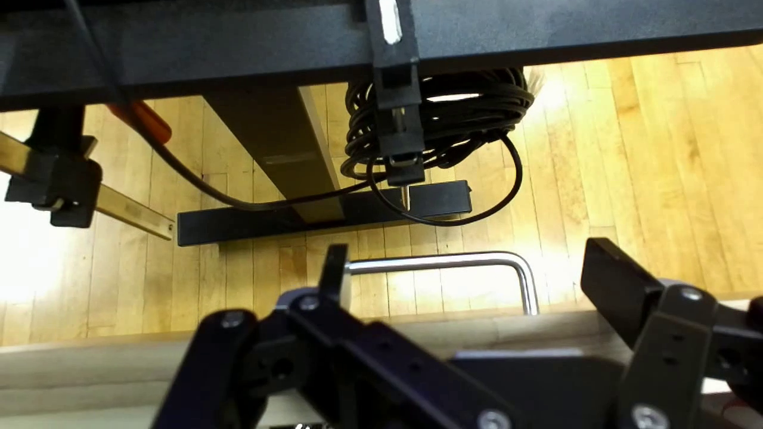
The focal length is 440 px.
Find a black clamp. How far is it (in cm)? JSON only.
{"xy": [409, 170], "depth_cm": 25.2}
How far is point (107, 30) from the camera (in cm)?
19.7
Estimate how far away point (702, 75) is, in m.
1.08
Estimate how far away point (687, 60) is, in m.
1.09
